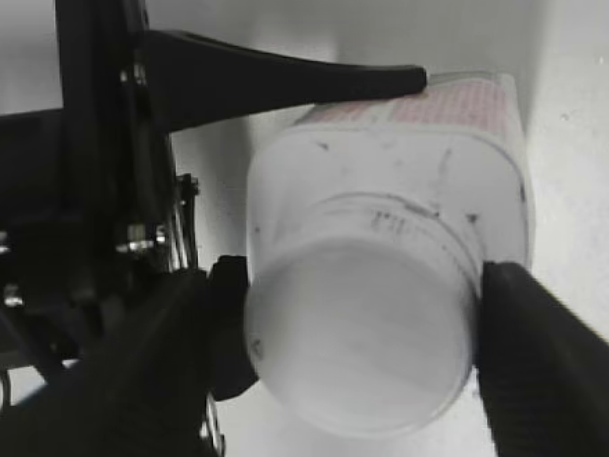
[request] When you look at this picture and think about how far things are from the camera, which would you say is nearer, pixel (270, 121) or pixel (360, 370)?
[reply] Pixel (360, 370).
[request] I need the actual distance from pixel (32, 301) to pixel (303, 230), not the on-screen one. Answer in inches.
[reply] 3.0 inches.
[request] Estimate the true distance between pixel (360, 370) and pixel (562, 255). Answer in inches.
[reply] 5.4 inches.
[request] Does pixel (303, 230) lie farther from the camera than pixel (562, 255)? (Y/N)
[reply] N.
